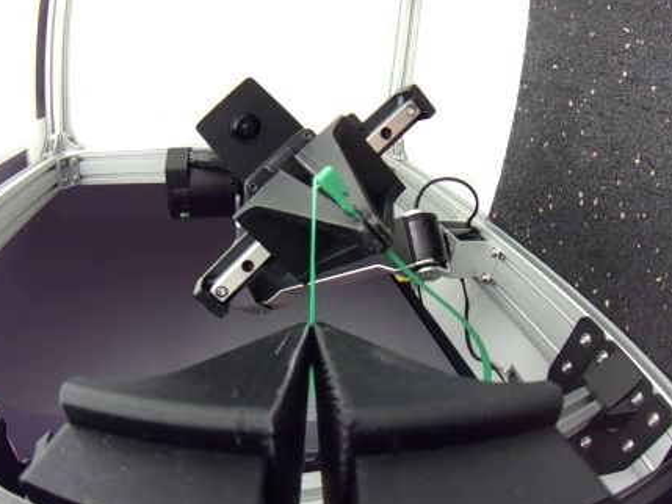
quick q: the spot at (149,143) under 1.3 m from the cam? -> yes
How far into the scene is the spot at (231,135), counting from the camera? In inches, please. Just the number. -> 7.2
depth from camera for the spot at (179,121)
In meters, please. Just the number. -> 0.662
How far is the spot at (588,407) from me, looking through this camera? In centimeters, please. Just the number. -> 22.0
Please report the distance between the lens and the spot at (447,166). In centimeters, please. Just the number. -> 60.7
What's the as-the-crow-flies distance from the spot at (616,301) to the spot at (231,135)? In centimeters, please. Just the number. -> 38.0
